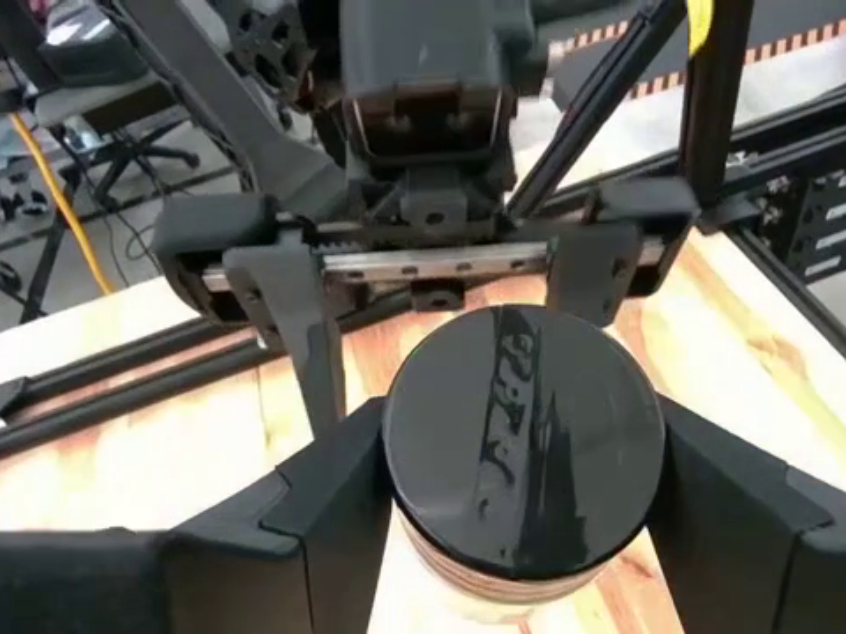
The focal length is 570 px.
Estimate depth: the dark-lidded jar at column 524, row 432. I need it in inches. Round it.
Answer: ~4 inches
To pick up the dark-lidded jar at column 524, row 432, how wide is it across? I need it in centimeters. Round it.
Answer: ~4 centimeters
